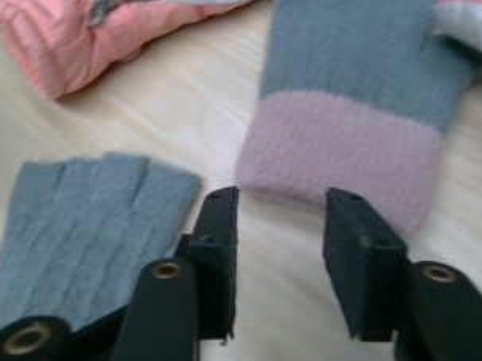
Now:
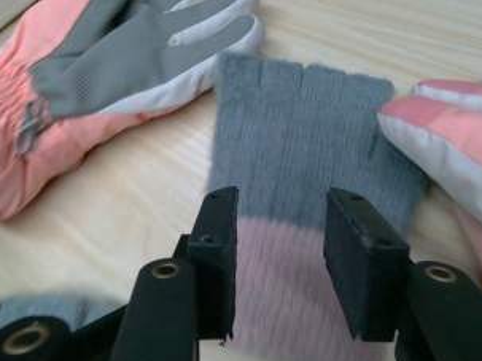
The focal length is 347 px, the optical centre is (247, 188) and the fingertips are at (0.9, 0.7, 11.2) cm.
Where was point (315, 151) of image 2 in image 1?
[369, 43]
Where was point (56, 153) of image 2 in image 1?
[122, 33]
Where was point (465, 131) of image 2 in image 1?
out of view
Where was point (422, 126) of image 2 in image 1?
out of view
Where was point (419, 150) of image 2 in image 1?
[475, 26]
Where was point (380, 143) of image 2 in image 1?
[431, 40]
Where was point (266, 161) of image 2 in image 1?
[322, 48]
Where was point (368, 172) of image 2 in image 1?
[418, 63]
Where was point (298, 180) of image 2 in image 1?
[353, 63]
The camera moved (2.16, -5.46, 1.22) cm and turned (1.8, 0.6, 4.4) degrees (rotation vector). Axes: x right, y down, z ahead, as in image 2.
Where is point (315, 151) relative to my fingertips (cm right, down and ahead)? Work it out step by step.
Same point in image 1: (369, 43)
Lens distortion: small
Corrected for the turn = (369, 43) rotated by (-1.8, -0.6, -4.4) degrees = (353, 48)
Disparity in y = 48 - 151 = -103 px
Pixels from centre = 48 - 188 = -140 px
Depth = (focal length × move down - pixels from centre × move ahead) / disparity = (347 × (-5.46) - (-140) × 1.22) / (-103) = (-1894.62 - (-170.8)) / (-103) = -1723.82 / (-103) = 16.7 cm
Right of the camera = (x - centre x) × depth / focal length = (315 - 247) × 16.7 / 347 = 3.3 cm
Down from the camera = (y - centre y) × depth / focal length = (151 - 188) × 16.7 / 347 = -1.8 cm
From the fingertips = (right, down, depth) - fingertips = (3.3, -1.8, 16.7) - (0.9, 0.7, 11.2) = (2.4, -2.5, 5.5) cm
Would the fingertips close on that exact spot? no
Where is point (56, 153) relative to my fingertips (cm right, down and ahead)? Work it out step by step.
Same point in image 1: (122, 33)
Lens distortion: small
Corrected for the turn = (122, 33) rotated by (-1.8, -0.6, -4.4) degrees = (109, 55)
Disparity in y = 55 - 153 = -98 px
Pixels from centre = 55 - 188 = -133 px
Depth = (focal length × move down - pixels from centre × move ahead) / disparity = (347 × (-5.46) - (-133) × 1.22) / (-98) = (-1894.62 - (-162.26)) / (-98) = -1732.36 / (-98) = 17.7 cm
Right of the camera = (x - centre x) × depth / focal length = (56 - 247) × 17.7 / 347 = -9.7 cm
Down from the camera = (y - centre y) × depth / focal length = (153 - 188) × 17.7 / 347 = -1.8 cm
From the fingertips = (right, down, depth) - fingertips = (-9.7, -1.8, 17.7) - (0.9, 0.7, 11.2) = (-10.6, -2.5, 6.5) cm
Would the fingertips close on that exact spot? no
